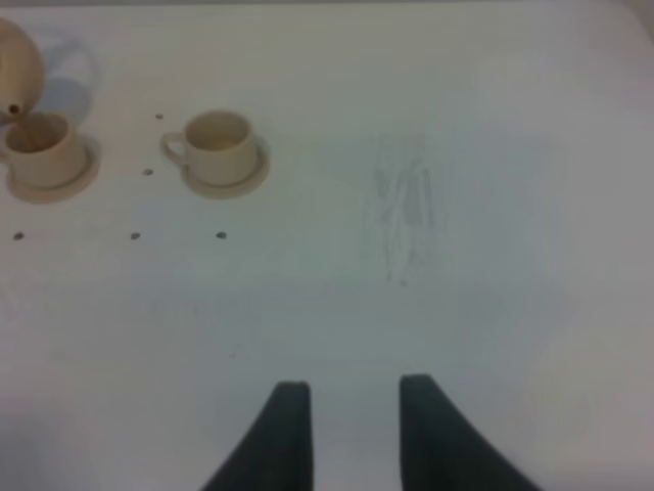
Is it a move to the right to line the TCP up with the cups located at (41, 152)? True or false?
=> False.
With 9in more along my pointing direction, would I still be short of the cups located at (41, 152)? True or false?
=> True.
